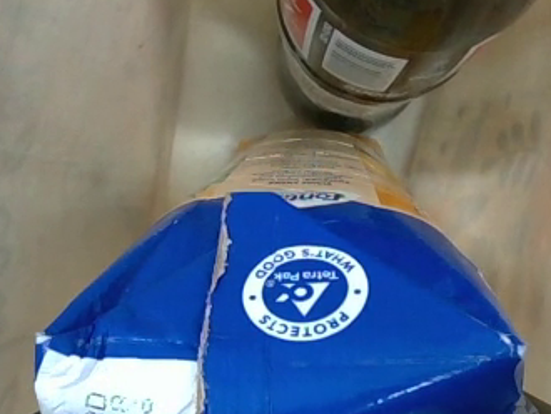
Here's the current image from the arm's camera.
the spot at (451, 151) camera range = 0.250 m.
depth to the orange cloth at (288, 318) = Not in frame.
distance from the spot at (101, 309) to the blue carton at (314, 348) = 0.027 m.
